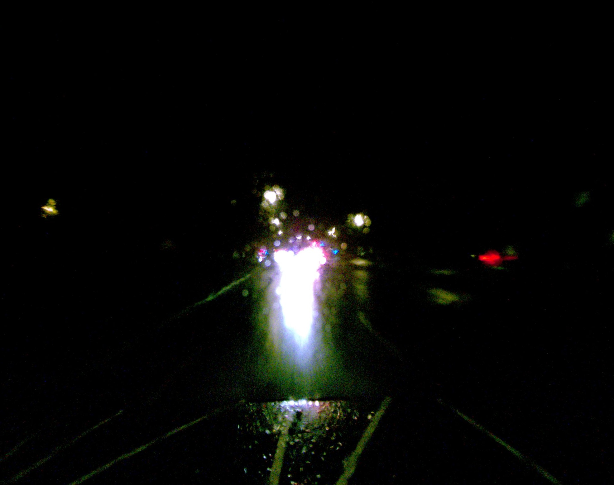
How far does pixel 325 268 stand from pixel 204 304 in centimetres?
1829

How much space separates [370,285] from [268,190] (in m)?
10.1

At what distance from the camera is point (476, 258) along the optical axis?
736 inches

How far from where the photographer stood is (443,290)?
11.1 m

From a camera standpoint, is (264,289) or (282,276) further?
(282,276)

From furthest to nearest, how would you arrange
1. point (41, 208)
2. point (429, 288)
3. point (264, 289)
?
1. point (41, 208)
2. point (264, 289)
3. point (429, 288)

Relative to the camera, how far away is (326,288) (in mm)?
12971

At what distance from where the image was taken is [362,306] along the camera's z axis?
8.71m

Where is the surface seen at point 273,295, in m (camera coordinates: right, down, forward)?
(-1.33, 2.14, 11.32)

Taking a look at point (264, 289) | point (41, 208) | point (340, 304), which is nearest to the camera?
point (340, 304)

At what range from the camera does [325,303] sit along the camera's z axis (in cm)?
923

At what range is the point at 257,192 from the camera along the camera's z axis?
19400 millimetres

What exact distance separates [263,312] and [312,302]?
201cm

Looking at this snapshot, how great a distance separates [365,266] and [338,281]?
10.2m

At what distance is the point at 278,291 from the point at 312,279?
4795mm

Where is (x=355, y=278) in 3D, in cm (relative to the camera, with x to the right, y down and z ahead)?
(288, 218, 1697)

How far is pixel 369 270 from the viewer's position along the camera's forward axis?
2152cm

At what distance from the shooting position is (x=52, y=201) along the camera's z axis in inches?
618

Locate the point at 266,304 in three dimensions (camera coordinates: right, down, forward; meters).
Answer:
(-1.37, 2.07, 9.36)

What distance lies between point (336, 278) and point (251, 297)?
8.04 metres

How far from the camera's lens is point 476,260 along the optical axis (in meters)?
18.7

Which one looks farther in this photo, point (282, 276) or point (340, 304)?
point (282, 276)
